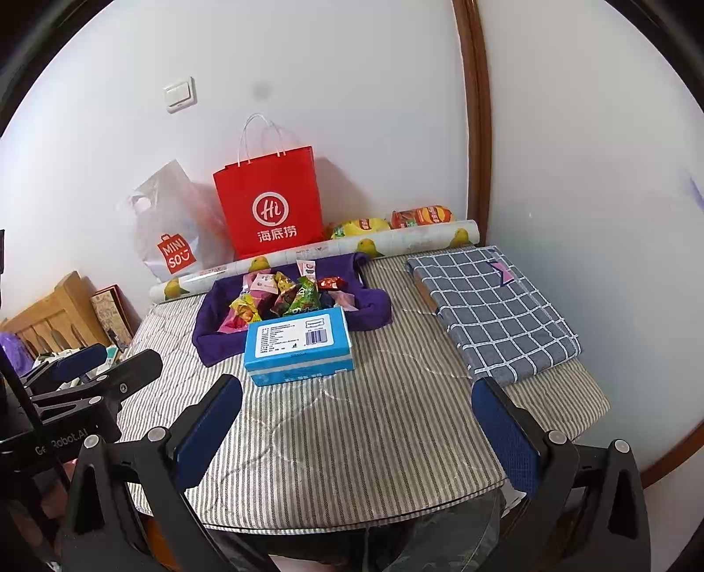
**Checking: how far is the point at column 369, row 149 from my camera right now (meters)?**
0.65m.

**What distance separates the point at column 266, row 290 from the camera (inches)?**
19in.

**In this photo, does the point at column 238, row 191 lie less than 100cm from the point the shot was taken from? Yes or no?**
Yes.

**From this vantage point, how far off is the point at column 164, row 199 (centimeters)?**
46cm.

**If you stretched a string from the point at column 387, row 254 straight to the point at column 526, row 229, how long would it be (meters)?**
0.38m.

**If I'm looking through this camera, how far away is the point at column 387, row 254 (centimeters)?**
64cm.

